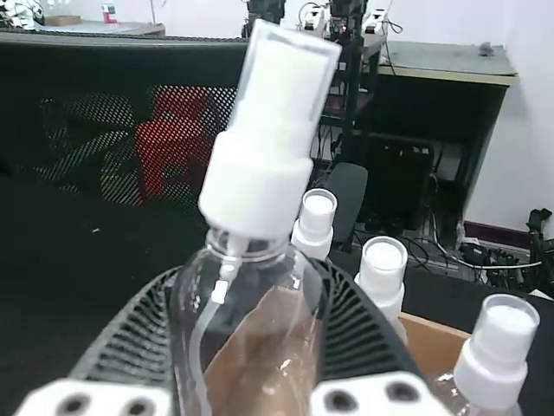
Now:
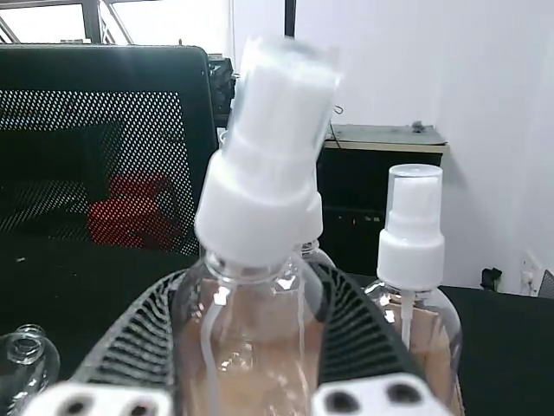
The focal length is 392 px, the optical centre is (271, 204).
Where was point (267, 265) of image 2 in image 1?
moved
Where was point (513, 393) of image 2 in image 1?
out of view
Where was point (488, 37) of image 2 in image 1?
out of view
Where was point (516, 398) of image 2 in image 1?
out of view
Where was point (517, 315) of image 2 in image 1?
out of view
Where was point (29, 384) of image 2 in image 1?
hidden
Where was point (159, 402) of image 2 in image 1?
on the gripper
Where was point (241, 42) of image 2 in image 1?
out of view
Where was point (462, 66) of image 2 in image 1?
out of view
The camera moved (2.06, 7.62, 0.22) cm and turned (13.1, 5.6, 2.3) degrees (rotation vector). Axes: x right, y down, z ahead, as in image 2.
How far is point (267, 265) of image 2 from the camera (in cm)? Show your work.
In image 1: it moved, so can't triangulate
Depth by eye ≈ 9.8 cm
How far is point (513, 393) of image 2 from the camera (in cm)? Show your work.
In image 1: out of view, so can't triangulate
Depth by eye ≈ 21.8 cm
